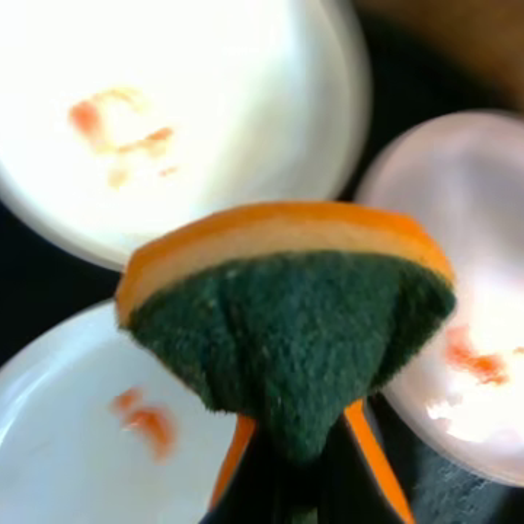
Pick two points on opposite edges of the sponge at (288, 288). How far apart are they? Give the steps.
Physical size ≈ 4.1 cm
Edge pixels: (193, 389), (364, 208)
Size in pixels = √((364 - 193)² + (389 - 208)²) = 249 px
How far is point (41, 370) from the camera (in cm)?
21.8
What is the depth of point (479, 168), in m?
0.279
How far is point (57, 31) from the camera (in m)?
0.221
